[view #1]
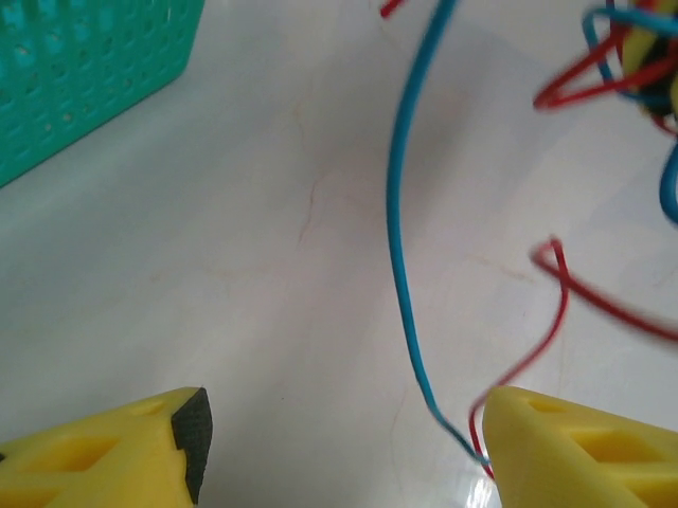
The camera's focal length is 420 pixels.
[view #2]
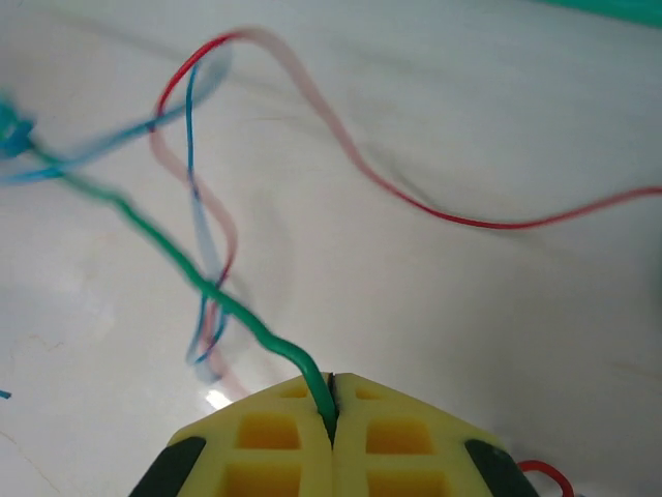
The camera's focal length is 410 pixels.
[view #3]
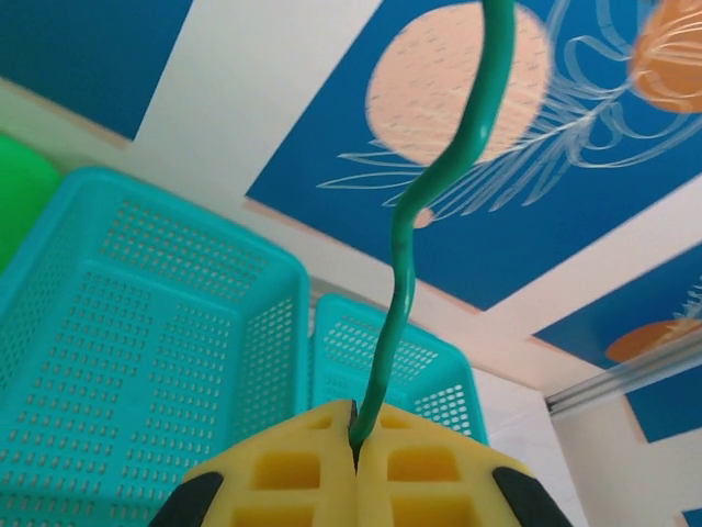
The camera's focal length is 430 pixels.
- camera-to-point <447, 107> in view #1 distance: 266 mm.
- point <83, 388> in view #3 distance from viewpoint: 393 mm.
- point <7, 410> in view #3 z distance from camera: 346 mm.
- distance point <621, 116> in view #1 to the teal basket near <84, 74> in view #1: 348 mm.
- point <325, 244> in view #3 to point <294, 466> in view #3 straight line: 485 mm.
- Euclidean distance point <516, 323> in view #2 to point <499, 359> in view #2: 14 mm.
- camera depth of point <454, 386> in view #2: 143 mm.
